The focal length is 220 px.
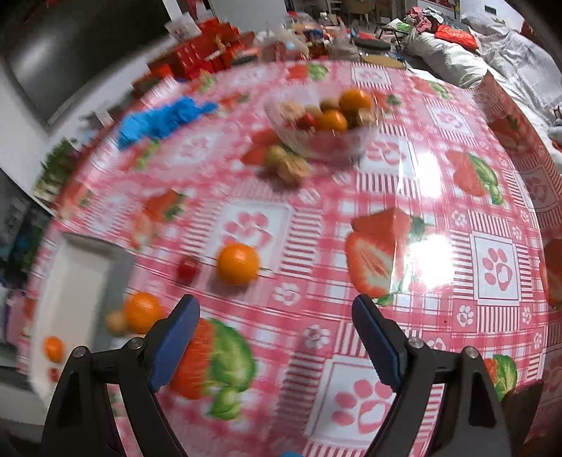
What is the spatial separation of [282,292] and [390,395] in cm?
11.9

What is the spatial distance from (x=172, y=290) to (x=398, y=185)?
0.24 m

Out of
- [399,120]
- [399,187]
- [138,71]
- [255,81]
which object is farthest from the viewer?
[138,71]

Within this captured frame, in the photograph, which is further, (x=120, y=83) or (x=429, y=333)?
(x=120, y=83)

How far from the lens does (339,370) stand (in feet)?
0.43

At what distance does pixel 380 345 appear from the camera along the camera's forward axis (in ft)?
0.24

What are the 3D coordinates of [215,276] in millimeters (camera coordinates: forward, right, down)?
(184, -57, 42)

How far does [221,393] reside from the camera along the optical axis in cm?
13.2

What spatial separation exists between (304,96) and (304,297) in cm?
23.0

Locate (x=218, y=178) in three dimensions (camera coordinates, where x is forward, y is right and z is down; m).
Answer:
(0.244, -0.072, -0.058)

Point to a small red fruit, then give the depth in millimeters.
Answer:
(188, 269), 174 millimeters

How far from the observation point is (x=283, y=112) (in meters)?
0.22

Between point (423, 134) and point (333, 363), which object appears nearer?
point (333, 363)

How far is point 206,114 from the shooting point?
341 millimetres

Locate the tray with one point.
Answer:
[70, 281]

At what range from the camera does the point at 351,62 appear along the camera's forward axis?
1.202ft

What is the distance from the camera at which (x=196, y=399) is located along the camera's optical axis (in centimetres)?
13.0

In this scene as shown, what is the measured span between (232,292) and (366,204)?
0.466 feet

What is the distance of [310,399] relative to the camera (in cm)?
12.2
